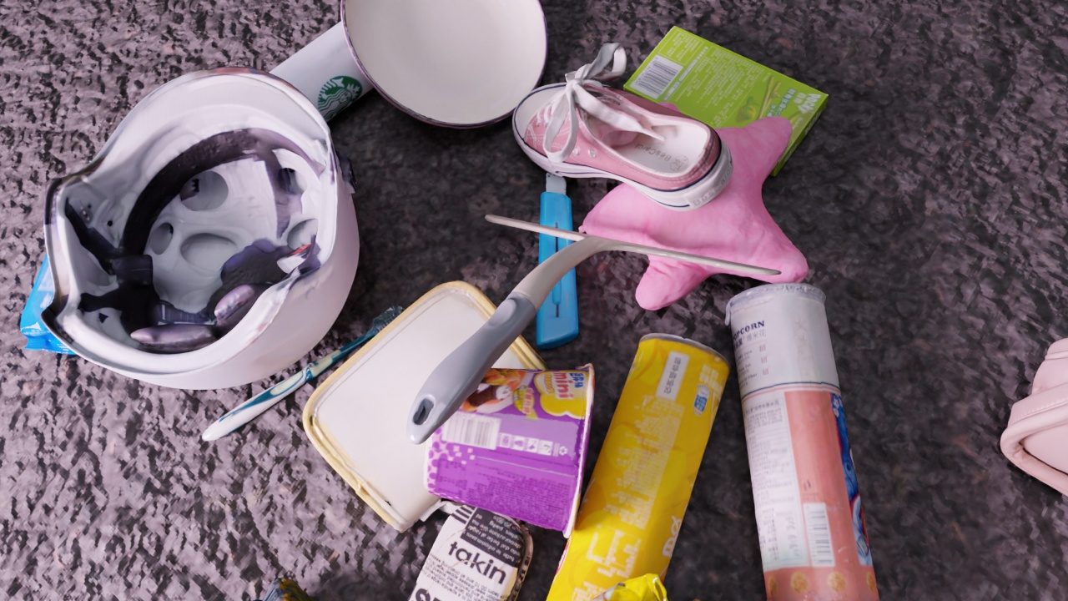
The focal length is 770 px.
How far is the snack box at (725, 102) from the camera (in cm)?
67.6
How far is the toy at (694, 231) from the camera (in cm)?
61.5
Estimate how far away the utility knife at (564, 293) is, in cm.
63.8
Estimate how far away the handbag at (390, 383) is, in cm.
57.3
